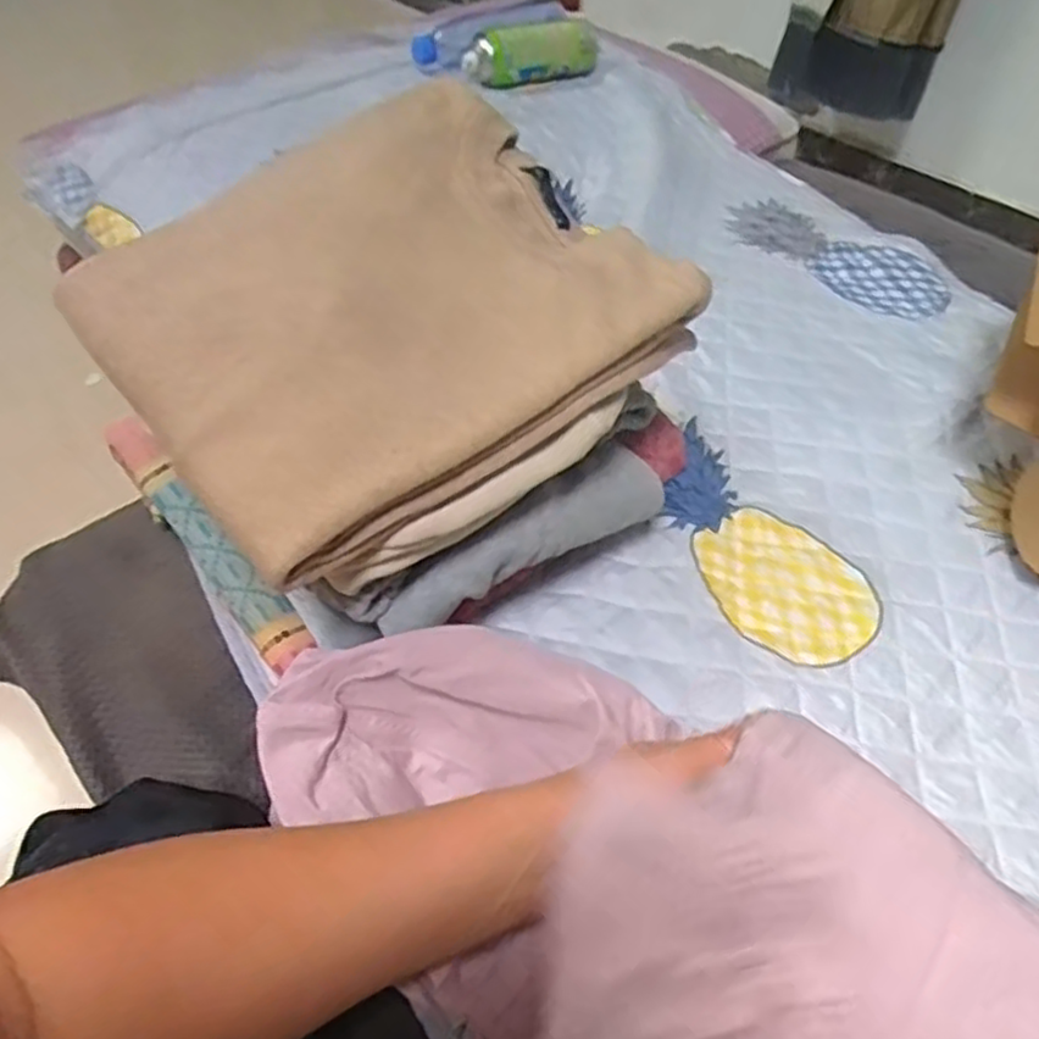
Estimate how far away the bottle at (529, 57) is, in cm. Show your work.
Edges: (460, 63), (597, 44)
True span ~ 19.6 cm
Span in pixels = sqrt((597 - 460)**2 + (63 - 44)**2) = 138 px
Focal length ~ 810 px
Distance from the camera = focal length * true span / span in pixels = 810 * 19.6 / 138 = 115.0 cm
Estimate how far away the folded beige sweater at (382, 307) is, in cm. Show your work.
Edges: (259, 576), (706, 272)
True span ~ 32.0 cm
Span in pixels = sqrt((706 - 259)**2 + (576 - 272)**2) = 541 px
Distance from the camera = focal length * true span / span in pixels = 810 * 32.0 / 541 = 47.9 cm
